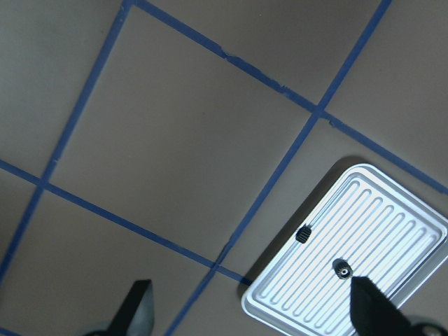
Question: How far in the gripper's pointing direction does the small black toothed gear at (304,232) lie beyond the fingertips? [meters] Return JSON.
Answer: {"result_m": 0.245}

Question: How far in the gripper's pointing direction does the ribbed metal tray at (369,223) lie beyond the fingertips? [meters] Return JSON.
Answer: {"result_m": 0.254}

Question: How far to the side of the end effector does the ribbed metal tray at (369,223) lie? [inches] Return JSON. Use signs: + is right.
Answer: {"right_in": 6.8}

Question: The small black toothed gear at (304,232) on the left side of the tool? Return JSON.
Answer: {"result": false}

